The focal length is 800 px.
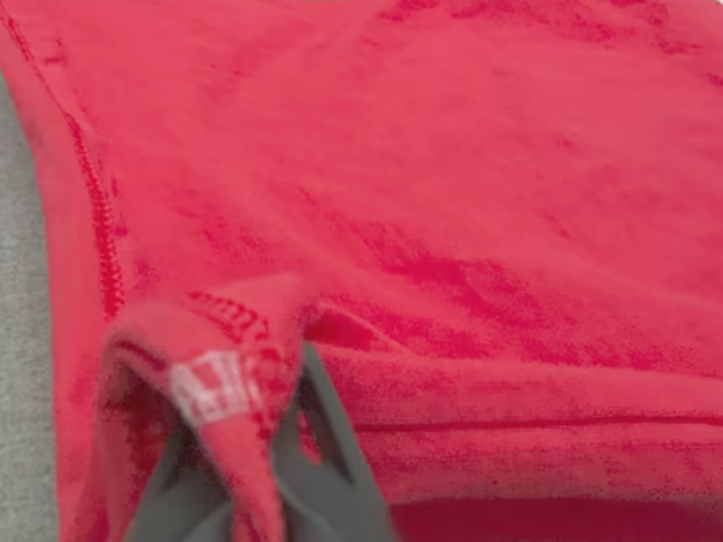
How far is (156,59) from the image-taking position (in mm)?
253

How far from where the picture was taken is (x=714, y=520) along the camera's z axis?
0.494 feet

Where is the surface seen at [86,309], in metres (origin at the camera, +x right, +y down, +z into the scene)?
(-0.056, 0.008, 0.155)

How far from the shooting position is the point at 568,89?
0.931 feet

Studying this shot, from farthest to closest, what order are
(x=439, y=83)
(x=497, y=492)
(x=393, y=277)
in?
(x=439, y=83) > (x=393, y=277) > (x=497, y=492)

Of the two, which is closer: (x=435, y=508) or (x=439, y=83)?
(x=435, y=508)

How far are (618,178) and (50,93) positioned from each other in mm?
162

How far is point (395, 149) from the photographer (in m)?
0.24

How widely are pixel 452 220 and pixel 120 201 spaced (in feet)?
0.28

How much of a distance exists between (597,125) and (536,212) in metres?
0.06

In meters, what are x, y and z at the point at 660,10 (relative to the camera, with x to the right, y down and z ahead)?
(0.119, -0.105, 0.335)

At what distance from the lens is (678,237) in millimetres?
222

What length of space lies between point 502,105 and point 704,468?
0.513 feet

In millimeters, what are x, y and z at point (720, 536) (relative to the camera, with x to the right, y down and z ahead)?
(67, 50, 152)

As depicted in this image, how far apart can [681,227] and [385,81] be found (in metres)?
0.11

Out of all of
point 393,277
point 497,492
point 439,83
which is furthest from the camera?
point 439,83

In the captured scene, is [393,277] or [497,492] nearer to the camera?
[497,492]

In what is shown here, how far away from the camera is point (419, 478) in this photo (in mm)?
126

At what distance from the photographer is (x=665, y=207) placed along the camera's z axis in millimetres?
231

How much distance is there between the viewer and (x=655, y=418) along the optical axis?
0.471ft

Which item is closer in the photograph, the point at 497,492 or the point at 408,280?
the point at 497,492

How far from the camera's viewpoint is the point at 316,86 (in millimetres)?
263

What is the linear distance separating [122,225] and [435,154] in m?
0.10
